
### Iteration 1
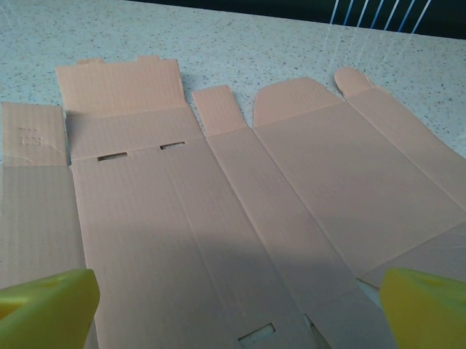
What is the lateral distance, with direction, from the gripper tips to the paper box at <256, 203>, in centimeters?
right by 1.3 centimetres

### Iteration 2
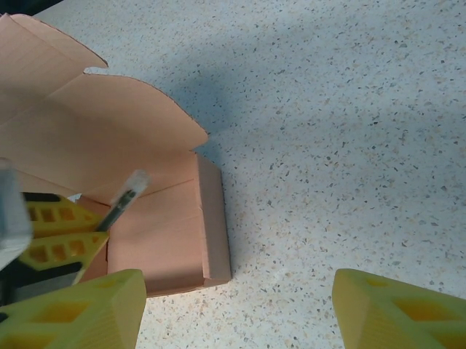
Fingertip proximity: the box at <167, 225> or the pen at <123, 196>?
the pen

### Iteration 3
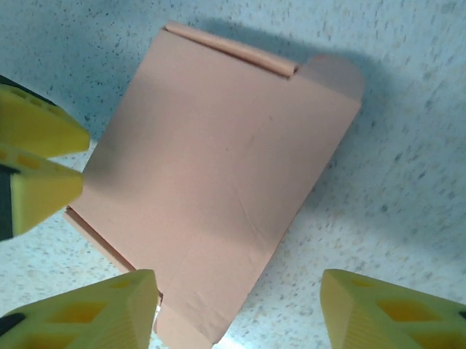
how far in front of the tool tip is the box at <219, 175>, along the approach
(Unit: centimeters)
about 7.4 centimetres
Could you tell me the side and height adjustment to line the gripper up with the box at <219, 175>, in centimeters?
left by 1.0 centimetres, up by 0.3 centimetres
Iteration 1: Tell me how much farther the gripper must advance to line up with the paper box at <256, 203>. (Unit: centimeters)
about 10.2 centimetres
